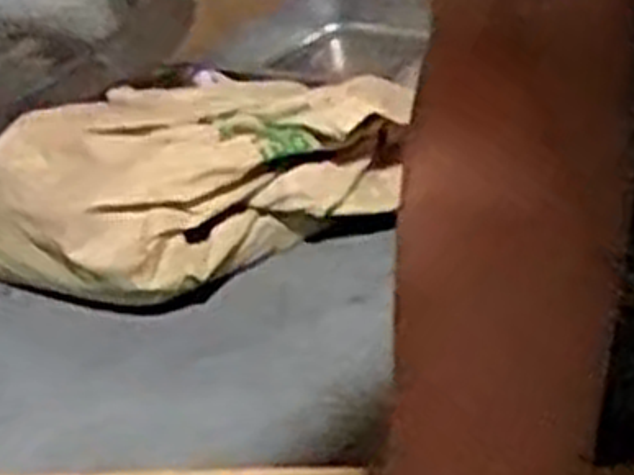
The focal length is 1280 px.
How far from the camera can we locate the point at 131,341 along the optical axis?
1.276 meters

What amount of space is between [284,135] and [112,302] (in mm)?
227

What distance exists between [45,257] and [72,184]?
7.3cm

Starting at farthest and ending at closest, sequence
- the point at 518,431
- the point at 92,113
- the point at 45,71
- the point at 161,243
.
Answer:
the point at 45,71 > the point at 92,113 > the point at 161,243 > the point at 518,431

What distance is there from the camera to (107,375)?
123.4 centimetres

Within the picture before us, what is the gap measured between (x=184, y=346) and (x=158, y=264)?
3.77 inches

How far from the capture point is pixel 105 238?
120.3 centimetres

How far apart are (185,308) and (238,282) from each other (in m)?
0.057

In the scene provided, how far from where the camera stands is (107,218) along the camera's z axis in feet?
3.940

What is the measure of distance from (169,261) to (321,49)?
1.913 feet

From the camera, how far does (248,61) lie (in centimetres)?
158.0

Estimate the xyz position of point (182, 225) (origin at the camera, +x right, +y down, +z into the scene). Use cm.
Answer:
(-12.4, -1.2, 120.9)

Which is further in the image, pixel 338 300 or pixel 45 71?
pixel 45 71

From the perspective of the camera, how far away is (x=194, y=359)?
1235 millimetres

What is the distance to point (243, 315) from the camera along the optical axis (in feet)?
4.170

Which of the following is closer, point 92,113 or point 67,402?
point 67,402

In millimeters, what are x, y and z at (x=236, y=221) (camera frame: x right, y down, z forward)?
(-77, -16, 1258)

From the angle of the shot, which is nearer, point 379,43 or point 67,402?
point 67,402

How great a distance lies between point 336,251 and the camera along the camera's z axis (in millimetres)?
1309

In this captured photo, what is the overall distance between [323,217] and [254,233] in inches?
3.05

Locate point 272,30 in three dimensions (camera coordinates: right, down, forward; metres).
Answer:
(-0.058, -0.272, 1.674)

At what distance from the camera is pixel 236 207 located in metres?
1.243

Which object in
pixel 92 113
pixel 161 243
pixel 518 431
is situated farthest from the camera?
pixel 92 113
